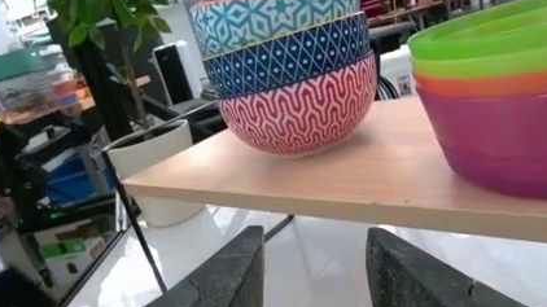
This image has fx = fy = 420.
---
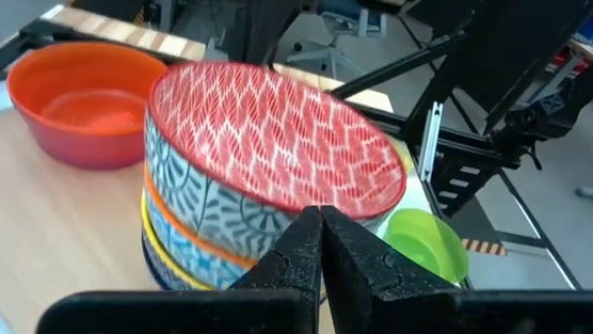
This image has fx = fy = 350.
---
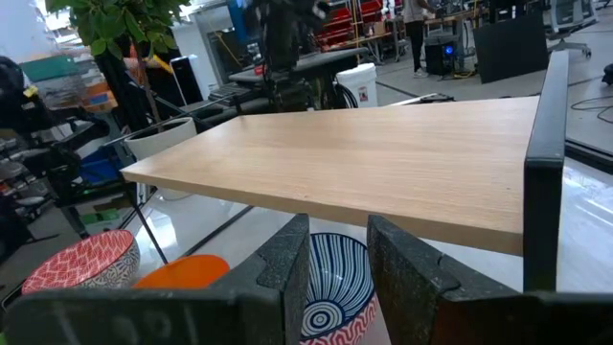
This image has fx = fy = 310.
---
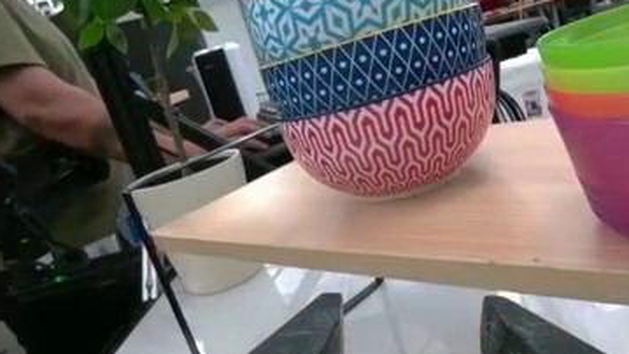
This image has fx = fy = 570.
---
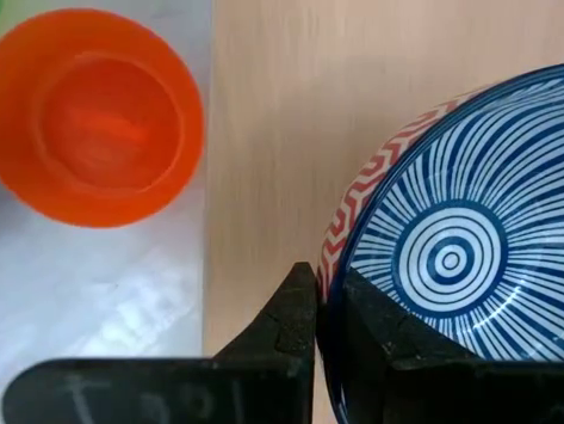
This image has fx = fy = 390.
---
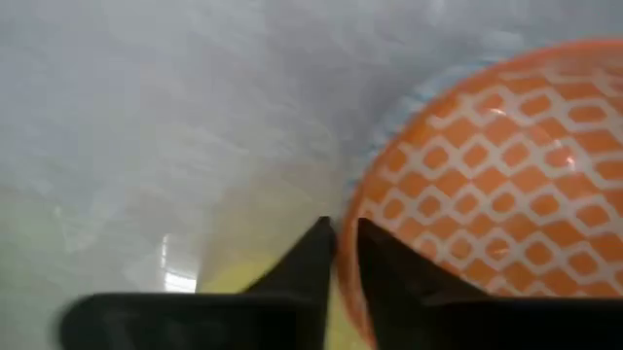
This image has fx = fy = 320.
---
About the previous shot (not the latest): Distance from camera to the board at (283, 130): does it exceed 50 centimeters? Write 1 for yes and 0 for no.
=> 0
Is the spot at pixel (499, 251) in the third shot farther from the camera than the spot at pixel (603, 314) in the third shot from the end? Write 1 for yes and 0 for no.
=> 0
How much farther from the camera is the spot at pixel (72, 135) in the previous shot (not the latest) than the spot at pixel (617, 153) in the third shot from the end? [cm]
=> 7.3
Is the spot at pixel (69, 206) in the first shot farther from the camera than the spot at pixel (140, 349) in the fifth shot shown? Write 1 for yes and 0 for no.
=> 1
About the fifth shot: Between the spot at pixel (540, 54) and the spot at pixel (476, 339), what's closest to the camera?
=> spot at pixel (476, 339)
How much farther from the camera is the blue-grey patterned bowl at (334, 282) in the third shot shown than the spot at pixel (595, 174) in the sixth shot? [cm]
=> 20.2
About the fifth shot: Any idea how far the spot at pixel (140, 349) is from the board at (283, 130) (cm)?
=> 19.3
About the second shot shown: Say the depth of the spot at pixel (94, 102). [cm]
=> 29.2
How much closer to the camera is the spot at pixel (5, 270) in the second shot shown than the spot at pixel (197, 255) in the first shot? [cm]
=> 32.8
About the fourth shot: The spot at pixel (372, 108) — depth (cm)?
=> 27.1
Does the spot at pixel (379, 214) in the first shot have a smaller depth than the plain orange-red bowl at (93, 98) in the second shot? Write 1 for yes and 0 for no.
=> 1
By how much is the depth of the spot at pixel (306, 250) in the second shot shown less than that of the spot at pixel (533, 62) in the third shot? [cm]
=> 274.8
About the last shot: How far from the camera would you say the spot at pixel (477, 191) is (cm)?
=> 12.0
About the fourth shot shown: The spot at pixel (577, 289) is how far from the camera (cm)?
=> 18.7
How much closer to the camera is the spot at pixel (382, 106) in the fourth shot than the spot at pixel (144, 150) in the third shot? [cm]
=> 30.7
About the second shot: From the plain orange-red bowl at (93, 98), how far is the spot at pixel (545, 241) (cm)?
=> 254.3
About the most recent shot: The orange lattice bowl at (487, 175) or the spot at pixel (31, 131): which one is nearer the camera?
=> orange lattice bowl at (487, 175)
